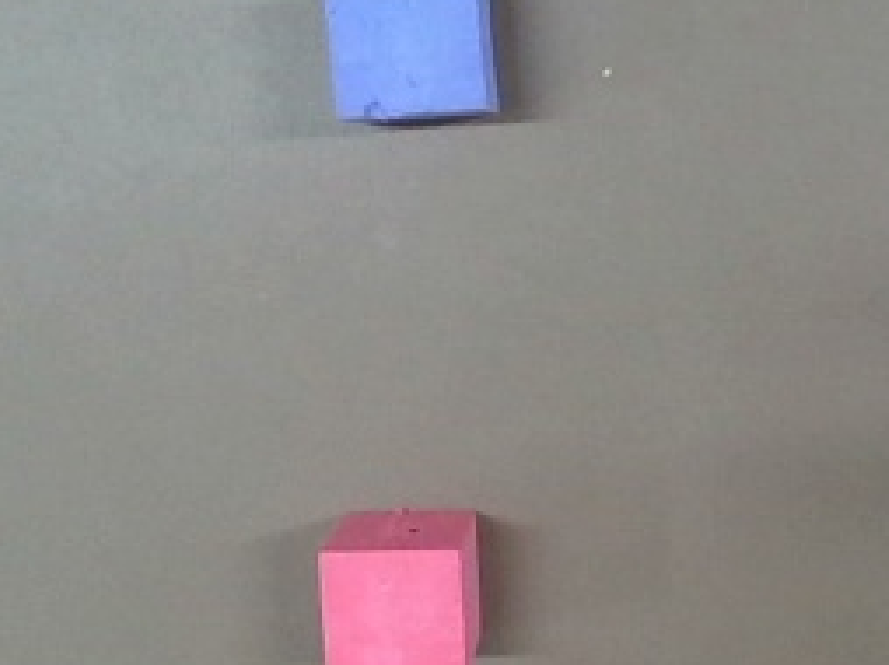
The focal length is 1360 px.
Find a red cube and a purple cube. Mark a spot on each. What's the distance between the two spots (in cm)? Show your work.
Red cube: pixel (400, 603), depth ~ 56.8 cm
Purple cube: pixel (414, 43), depth ~ 54.0 cm
Gap in the image plane ~ 22.9 cm
Depth gap = 56.8 - 54.0 = 2.8 cm
Distance = sqrt(gap in the image plane**2 + depth gap**2) = sqrt(22.9**2 + 2.8**2) = 23.1 cm
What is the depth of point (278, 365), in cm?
61.4
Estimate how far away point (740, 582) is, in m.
0.624
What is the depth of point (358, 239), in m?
0.608
